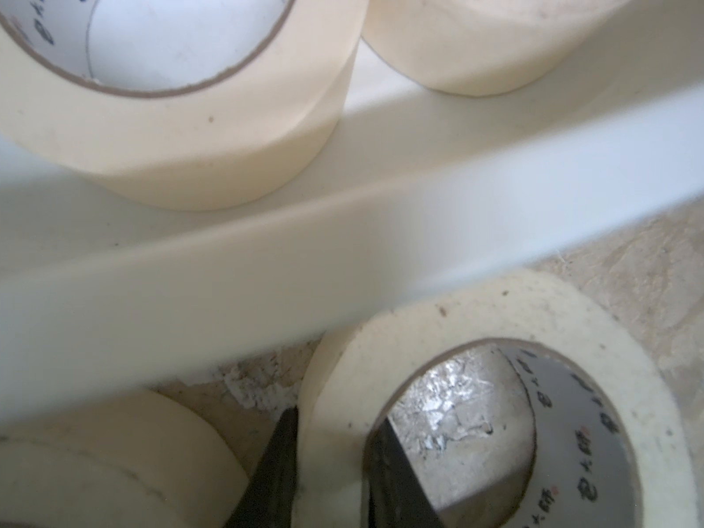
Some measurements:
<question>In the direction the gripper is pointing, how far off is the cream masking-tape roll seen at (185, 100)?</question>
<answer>2.0 centimeters in the pointing direction.</answer>
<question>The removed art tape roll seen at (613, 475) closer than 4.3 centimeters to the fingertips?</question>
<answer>No.</answer>
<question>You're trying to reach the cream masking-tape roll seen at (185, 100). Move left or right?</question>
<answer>Should be left.</answer>
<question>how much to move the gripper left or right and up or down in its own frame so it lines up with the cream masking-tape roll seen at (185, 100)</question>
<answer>Go 3.7 centimeters to the left and 8.8 centimeters up.</answer>
